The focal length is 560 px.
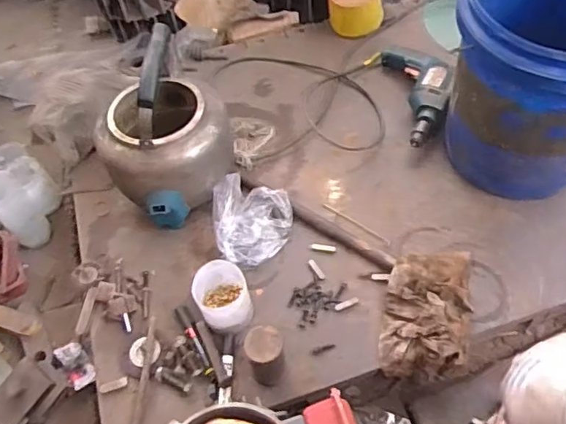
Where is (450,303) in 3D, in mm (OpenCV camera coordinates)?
(248, 135, 816)

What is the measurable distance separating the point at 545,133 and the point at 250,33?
695 mm

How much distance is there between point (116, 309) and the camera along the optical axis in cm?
84.8

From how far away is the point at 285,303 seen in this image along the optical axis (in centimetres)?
85.8

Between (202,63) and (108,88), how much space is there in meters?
0.206

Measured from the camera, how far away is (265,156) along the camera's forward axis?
40.41 inches

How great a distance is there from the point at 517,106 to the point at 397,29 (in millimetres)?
518

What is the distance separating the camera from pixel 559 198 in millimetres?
945

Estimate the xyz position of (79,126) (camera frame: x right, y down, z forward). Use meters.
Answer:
(-0.378, -0.160, 1.051)

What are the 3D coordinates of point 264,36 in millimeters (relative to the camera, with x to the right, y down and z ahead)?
(-41, -387, 1221)

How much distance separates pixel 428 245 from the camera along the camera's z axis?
2.929 ft

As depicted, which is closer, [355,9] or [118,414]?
[118,414]

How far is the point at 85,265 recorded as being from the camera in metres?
0.915

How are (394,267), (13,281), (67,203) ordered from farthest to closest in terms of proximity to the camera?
1. (67,203)
2. (13,281)
3. (394,267)

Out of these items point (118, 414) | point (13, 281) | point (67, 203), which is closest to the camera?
point (118, 414)

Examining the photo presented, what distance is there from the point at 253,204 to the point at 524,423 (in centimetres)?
57.7

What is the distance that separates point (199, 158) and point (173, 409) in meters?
0.365

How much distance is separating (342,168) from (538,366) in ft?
1.955

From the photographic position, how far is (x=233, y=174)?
94.1 cm

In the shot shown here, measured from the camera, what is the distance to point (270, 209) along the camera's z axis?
94.8 cm

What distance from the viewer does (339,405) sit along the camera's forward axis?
625mm

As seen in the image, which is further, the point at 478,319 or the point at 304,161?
the point at 304,161

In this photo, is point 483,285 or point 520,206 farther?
point 520,206
